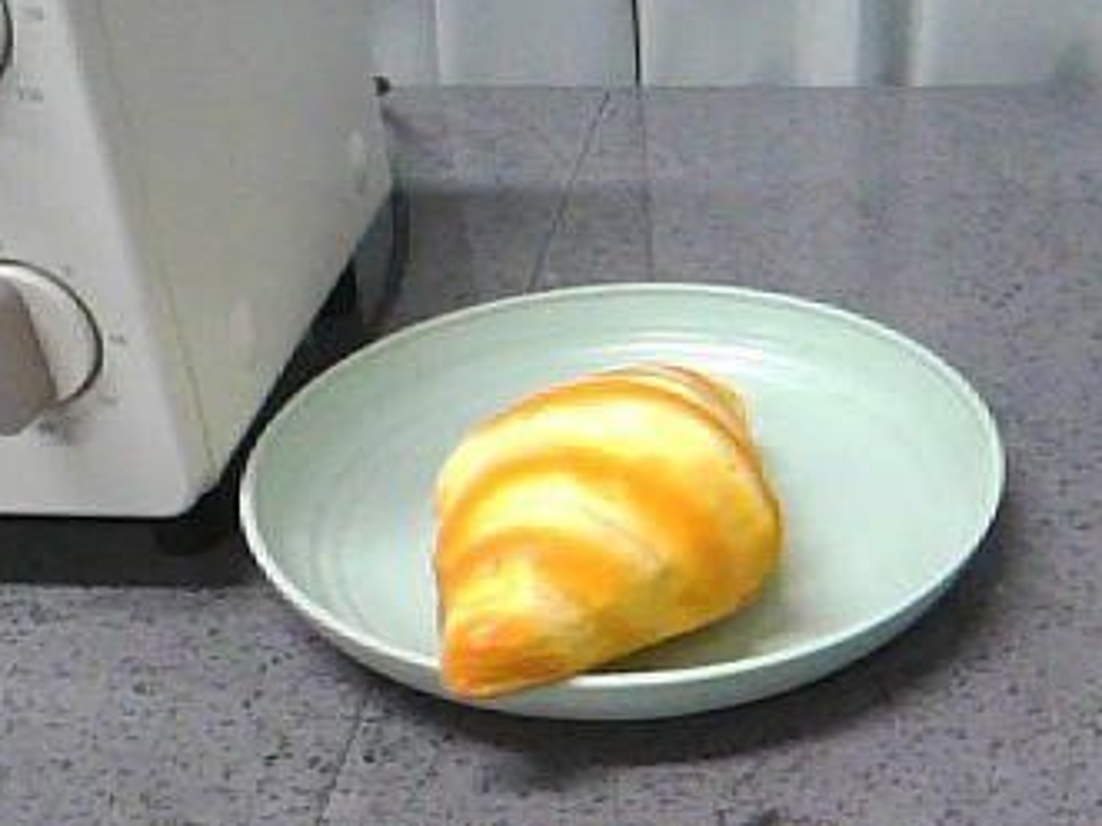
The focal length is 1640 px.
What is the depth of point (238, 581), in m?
0.433
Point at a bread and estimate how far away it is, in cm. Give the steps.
Position in the image: (610, 514)
Edge pixels: (436, 573), (761, 464)
Size in the image = √((761 − 436)² + (573 − 464)²) = 343 px
Real size ≈ 7.8 cm
Depth = focal length × real size / size in the image = 1640 × 7.8 / 343 = 37.3 cm
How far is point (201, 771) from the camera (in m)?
0.373
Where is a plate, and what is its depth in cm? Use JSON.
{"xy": [877, 437], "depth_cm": 46.1}
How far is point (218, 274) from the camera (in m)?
0.410
